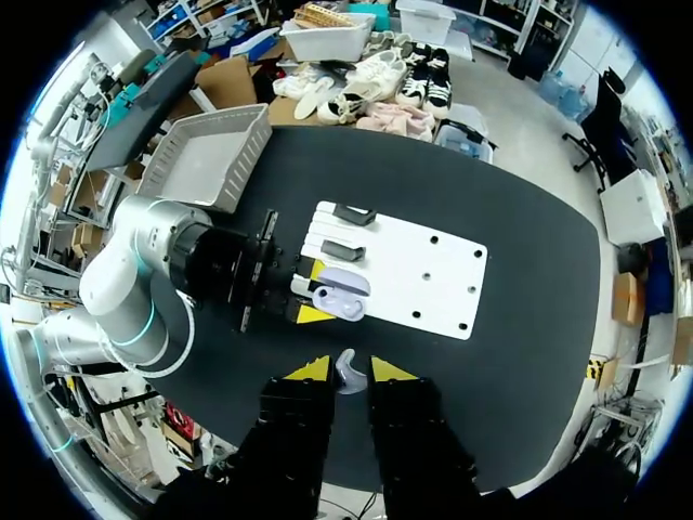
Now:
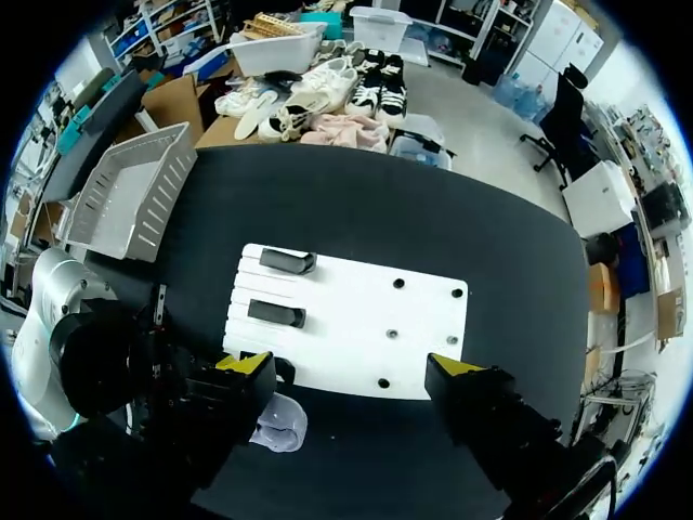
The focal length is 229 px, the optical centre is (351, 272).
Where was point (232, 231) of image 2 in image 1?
[304, 192]
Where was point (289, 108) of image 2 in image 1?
[346, 95]
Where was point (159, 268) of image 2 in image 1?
[236, 218]
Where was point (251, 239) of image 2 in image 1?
[324, 198]
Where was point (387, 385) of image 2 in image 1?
[419, 316]
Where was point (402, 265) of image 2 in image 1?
[438, 227]
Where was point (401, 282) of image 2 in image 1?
[435, 239]
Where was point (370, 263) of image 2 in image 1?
[414, 223]
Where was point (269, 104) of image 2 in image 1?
[326, 89]
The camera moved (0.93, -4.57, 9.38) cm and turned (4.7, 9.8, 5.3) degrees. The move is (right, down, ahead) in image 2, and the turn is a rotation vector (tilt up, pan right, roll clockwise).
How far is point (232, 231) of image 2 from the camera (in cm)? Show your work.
Same point in image 1: (304, 192)
Lens distortion: too large to triangulate
Depth by eye ≈ 28.6 cm
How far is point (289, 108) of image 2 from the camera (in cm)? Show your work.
Same point in image 1: (346, 95)
Lens distortion: too large to triangulate
Depth by eye ≈ 52.6 cm
